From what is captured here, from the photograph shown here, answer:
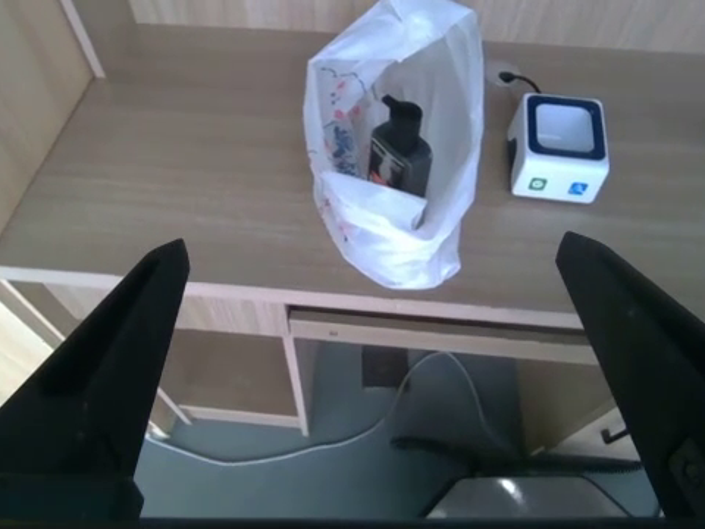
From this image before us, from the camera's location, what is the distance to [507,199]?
600 millimetres

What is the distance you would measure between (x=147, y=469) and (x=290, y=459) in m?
0.322

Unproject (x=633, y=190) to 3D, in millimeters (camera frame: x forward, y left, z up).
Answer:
(617, -339, 89)

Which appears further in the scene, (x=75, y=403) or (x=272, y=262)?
(x=272, y=262)

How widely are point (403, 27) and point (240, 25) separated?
298mm

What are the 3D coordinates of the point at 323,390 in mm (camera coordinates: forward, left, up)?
(1182, 73, -306)

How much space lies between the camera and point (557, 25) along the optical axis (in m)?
0.758

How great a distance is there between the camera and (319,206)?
55.4cm

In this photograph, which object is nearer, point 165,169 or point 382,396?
point 165,169

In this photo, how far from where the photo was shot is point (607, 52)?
78.4 centimetres

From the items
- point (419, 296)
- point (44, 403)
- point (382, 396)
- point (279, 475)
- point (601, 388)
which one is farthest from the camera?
point (382, 396)

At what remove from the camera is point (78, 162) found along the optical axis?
60.0cm

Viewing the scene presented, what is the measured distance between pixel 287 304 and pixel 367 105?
0.276m

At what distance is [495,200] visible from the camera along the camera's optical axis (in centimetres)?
59.8

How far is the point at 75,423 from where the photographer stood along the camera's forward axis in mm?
75

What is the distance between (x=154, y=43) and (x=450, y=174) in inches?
21.11

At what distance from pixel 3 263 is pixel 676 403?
60.8 centimetres

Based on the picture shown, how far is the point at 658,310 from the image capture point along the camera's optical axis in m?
0.099

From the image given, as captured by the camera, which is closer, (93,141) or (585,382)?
(93,141)

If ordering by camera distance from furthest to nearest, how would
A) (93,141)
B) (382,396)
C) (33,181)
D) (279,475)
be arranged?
1. (382,396)
2. (279,475)
3. (93,141)
4. (33,181)

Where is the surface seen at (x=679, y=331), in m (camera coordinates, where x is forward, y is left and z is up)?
(0.095, -0.061, -0.013)

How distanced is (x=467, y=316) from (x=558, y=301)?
9.3cm

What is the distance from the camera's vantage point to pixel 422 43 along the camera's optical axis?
640mm
